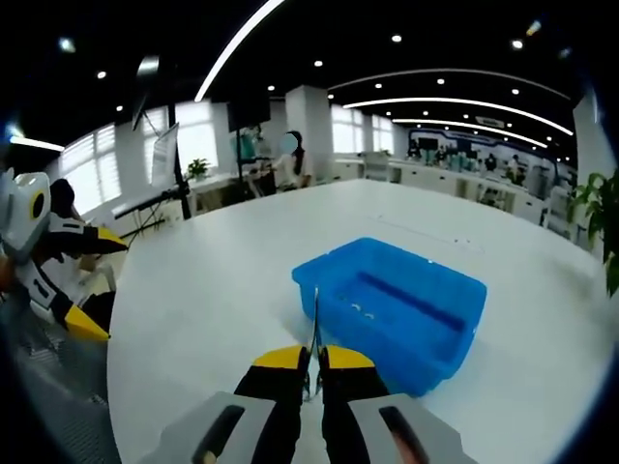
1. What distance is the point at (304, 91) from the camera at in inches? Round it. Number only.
126
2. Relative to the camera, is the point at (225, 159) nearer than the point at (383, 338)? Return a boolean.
false
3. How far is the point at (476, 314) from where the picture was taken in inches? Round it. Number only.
5
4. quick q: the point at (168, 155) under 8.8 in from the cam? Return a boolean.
false
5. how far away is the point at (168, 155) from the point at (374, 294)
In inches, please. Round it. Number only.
30
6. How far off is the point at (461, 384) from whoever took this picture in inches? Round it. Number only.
4
